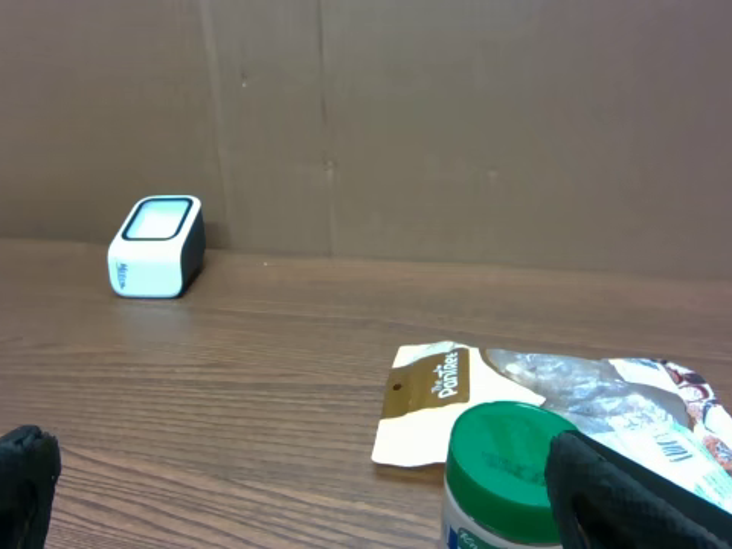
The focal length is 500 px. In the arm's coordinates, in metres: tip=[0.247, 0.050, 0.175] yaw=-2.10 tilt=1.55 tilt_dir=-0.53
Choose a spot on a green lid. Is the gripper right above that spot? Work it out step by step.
Green lid: pixel (504, 432)
Where the gripper would land: below the picture
Gap right in the picture ≈ 0.086 m
Gap up in the picture ≈ 0.110 m
Picture right, in the arm's axes = (cos(yaw), sin(yaw)) = (cos(-2.10), sin(-2.10)) = (-0.505, -0.863)
Picture up, in the arm's axes = (-sin(yaw), cos(yaw)) = (0.863, -0.505)
Move = gap right × picture right + gap up × picture up = 0.086 × (-0.505, -0.863) + 0.110 × (0.863, -0.505) = (0.052, -0.130) m
Goal = tip + move = (0.247, 0.050) + (0.052, -0.130) = (0.299, -0.080) m
Length of the move = √(0.052² + (-0.130)²) = 0.140 m
Lined up (within 0.02 m)? 0.140 ≥ 0.02, so no
